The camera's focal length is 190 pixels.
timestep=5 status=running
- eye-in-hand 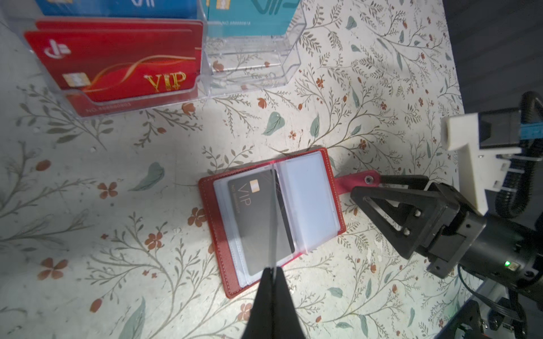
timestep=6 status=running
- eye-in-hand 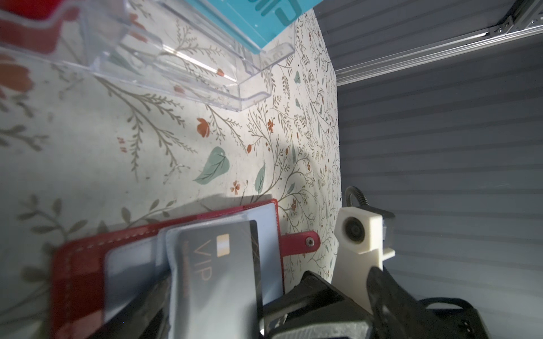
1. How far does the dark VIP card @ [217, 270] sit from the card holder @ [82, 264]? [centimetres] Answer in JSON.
{"result_cm": 6.0}
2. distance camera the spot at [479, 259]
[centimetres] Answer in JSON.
{"result_cm": 50.1}
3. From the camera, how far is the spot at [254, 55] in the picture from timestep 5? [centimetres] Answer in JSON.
{"result_cm": 21.5}
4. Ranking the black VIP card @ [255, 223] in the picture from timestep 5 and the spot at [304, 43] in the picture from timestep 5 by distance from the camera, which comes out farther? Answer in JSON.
{"result": "spot at [304, 43] in the picture from timestep 5"}
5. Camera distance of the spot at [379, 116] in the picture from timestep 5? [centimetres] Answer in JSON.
{"result_cm": 31.2}
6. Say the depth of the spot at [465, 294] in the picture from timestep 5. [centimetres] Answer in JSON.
{"result_cm": 38.2}
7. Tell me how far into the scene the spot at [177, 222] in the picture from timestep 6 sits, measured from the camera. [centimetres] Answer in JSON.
{"result_cm": 10.5}
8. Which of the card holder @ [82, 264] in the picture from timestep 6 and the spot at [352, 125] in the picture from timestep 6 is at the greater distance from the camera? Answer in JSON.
{"result": "spot at [352, 125] in the picture from timestep 6"}
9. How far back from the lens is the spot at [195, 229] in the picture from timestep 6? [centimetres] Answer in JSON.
{"result_cm": 10.4}
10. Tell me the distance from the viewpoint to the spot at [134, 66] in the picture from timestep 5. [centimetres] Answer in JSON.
{"result_cm": 13.2}
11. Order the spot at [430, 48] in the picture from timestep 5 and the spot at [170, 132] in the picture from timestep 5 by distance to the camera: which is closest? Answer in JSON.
{"result": "spot at [170, 132] in the picture from timestep 5"}
